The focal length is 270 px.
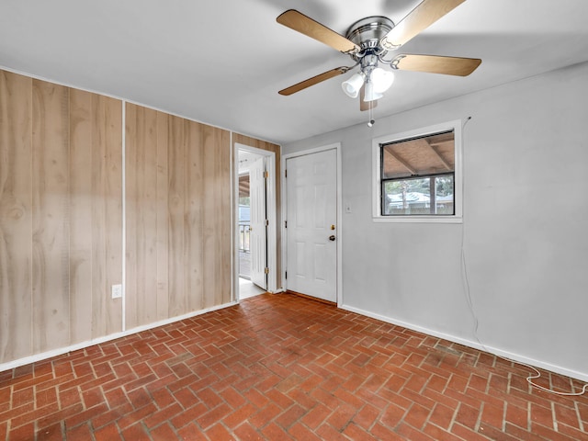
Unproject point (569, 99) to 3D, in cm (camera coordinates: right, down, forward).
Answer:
(214, -94, 206)

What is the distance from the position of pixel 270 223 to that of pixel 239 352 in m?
2.13

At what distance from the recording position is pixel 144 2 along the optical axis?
144cm

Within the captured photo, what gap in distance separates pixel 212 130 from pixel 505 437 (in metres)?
3.78

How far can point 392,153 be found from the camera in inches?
122

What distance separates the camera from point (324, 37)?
135 centimetres

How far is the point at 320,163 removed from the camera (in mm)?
3779

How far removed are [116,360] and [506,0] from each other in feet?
12.0

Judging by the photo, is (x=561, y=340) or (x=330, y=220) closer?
(x=561, y=340)

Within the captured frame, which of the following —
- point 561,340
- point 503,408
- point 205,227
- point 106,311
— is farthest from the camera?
point 205,227

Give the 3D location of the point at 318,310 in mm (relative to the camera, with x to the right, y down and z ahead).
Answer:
(318, 1170, 3469)

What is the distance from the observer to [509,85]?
2.30 metres

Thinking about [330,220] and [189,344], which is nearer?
[189,344]

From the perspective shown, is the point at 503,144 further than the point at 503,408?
Yes

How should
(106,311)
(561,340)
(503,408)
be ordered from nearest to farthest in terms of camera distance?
(503,408) < (561,340) < (106,311)

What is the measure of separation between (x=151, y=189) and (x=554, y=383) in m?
3.92

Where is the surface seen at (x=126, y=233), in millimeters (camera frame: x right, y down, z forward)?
(-1718, 137, 2721)

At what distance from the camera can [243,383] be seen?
1.96m

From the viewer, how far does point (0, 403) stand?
1741 mm

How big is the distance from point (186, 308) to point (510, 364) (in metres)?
3.25

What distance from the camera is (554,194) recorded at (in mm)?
2125

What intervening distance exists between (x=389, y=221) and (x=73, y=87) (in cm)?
337

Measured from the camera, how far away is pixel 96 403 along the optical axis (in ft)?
5.73
